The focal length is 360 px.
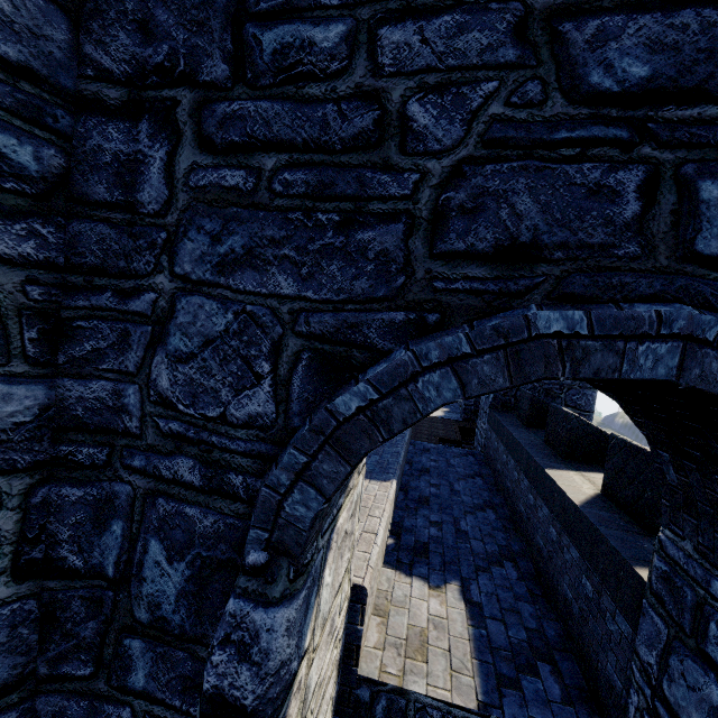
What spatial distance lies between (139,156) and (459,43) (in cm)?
171

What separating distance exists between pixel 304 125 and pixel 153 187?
898 millimetres

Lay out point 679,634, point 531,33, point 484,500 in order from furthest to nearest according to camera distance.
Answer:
point 484,500
point 679,634
point 531,33

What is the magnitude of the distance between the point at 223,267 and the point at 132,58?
124 centimetres

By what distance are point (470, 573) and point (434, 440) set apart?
9.99 meters

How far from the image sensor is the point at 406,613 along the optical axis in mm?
4945

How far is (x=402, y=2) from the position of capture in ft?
5.43

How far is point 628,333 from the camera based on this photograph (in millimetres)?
1437

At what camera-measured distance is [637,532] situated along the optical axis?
4488mm

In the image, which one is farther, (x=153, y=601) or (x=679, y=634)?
(x=679, y=634)

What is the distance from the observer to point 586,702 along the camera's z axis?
396 centimetres

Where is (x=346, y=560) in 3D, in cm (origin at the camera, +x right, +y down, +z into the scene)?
(-12, 184, 328)

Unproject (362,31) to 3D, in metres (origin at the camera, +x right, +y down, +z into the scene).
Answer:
(0.02, -1.55, 1.70)

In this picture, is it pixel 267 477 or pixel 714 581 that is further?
pixel 714 581

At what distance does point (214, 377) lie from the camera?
6.31ft

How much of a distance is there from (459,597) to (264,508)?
4966mm

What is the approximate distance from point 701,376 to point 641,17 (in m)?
1.48

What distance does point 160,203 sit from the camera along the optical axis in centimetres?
195

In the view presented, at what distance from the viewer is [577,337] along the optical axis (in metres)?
1.47

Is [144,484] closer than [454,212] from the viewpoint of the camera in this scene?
No

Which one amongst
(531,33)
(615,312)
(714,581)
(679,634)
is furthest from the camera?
(679,634)

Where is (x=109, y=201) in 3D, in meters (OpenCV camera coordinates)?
(-1.36, -0.86, 1.96)

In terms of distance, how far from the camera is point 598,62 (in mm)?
1508
